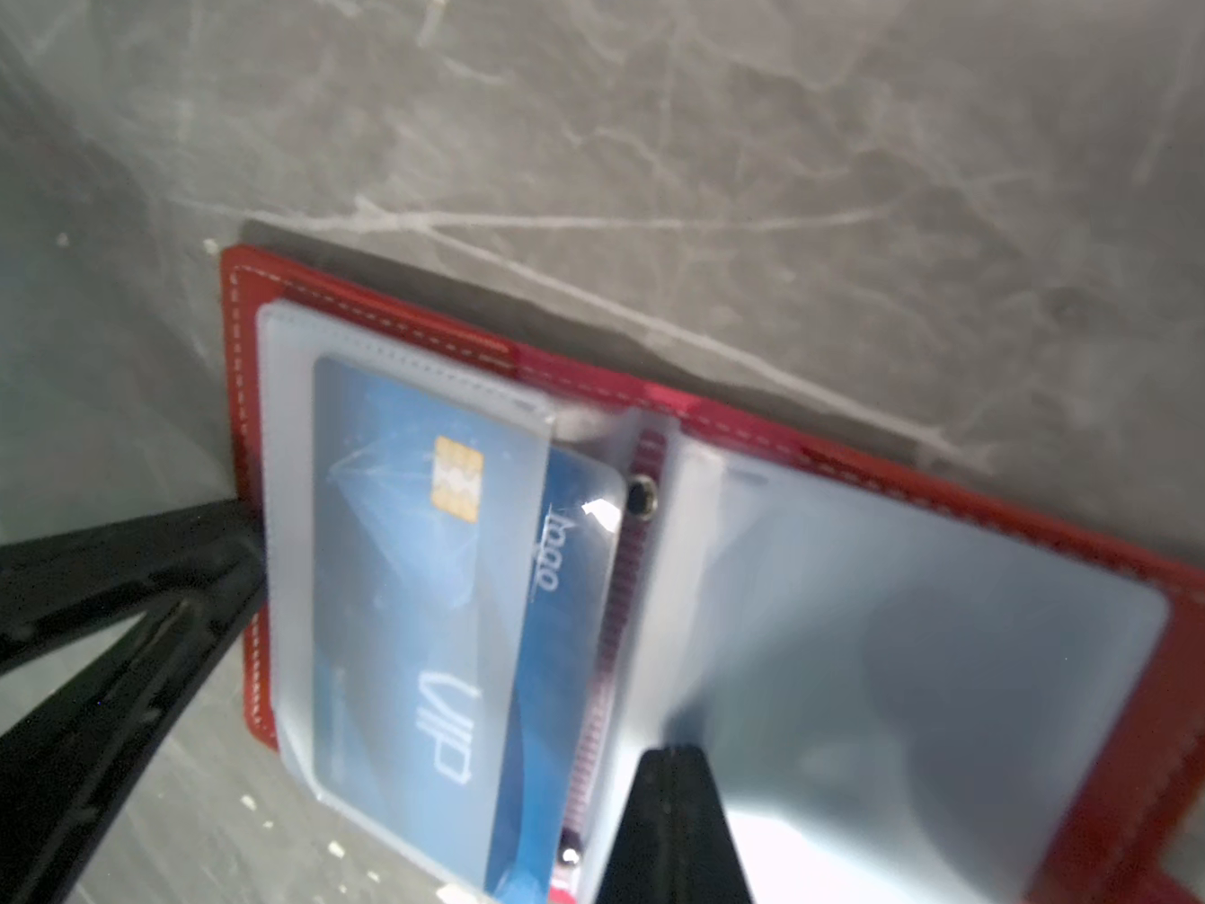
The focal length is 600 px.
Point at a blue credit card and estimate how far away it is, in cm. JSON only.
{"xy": [584, 487], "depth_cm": 8.7}
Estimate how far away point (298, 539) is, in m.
0.107
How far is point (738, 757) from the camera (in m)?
0.091
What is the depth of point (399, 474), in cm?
9.4
